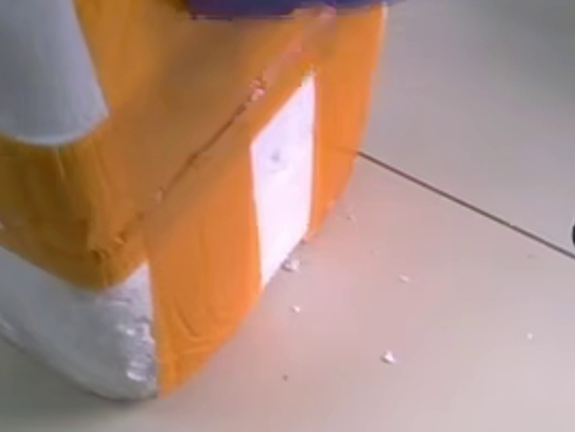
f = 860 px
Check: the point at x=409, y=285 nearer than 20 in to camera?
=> yes
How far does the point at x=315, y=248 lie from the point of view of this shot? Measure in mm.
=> 328 mm
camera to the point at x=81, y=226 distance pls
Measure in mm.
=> 187 mm
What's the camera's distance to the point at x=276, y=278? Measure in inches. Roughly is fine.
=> 13 in
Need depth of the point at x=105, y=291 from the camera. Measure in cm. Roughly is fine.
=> 21 cm
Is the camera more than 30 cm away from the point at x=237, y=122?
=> no
